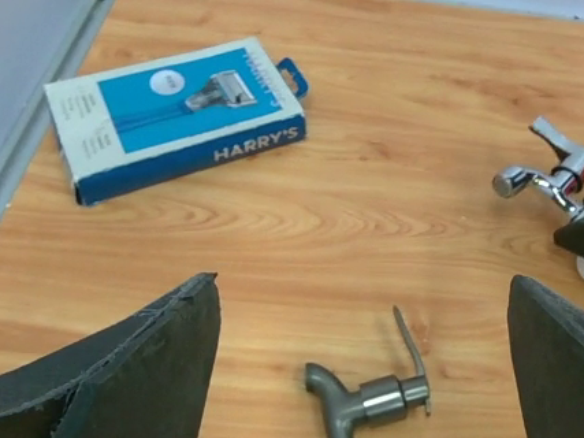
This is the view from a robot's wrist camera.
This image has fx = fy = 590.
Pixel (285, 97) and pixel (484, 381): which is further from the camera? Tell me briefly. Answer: Pixel (285, 97), I'd say.
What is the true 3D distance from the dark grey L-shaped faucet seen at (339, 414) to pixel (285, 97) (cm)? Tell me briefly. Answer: Roughly 27.2 centimetres in a straight line.
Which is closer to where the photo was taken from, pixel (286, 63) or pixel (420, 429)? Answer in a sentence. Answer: Pixel (420, 429) is closer to the camera.
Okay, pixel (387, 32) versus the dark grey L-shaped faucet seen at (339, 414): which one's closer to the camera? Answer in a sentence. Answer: The dark grey L-shaped faucet seen at (339, 414) sits closer.
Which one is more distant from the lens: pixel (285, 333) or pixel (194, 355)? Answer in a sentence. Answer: Pixel (285, 333) is the more distant one.
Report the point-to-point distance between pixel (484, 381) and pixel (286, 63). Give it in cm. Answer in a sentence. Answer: It comes to 33.0 centimetres.
